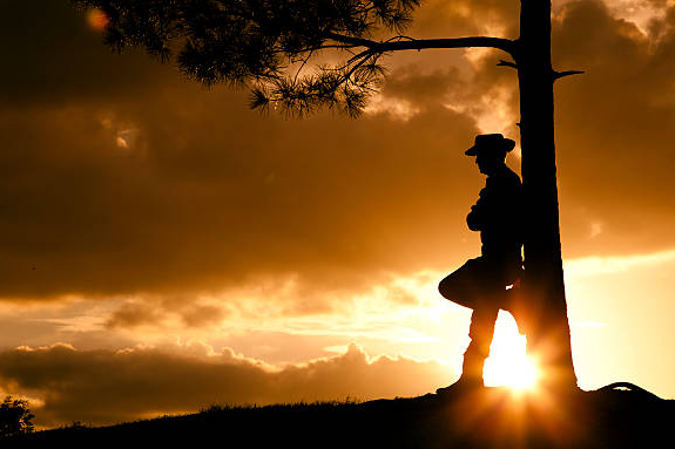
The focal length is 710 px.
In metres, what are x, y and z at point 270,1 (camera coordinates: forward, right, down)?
(9.93, -0.93, -3.11)

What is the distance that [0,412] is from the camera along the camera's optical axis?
17.2 metres

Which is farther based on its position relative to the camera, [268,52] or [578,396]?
[268,52]

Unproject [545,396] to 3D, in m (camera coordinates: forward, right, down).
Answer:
(7.87, 2.29, 1.90)

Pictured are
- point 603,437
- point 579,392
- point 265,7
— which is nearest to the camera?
point 603,437

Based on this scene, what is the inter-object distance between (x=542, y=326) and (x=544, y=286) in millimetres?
458

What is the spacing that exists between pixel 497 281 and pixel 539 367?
1.37 metres

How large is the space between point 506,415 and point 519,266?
1.61 m

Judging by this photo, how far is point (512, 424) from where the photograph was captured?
7.07 meters

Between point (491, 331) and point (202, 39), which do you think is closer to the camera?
point (491, 331)

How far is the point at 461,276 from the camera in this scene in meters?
7.69

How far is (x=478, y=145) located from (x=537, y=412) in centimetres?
287

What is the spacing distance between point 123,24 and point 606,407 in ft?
27.8

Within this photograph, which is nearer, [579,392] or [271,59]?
[579,392]

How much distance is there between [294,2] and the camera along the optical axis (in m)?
9.92

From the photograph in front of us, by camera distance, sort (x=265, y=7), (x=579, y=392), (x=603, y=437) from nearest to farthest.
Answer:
(x=603, y=437) → (x=579, y=392) → (x=265, y=7)

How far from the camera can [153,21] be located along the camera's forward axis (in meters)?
10.7

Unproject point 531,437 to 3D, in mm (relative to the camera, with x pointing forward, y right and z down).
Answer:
(6821, 1853, 2044)

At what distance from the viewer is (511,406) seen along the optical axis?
7.49 m

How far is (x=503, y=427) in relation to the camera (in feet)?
23.0

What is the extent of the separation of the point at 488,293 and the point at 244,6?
547 cm

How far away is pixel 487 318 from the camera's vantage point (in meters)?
7.63

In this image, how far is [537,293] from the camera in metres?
8.22
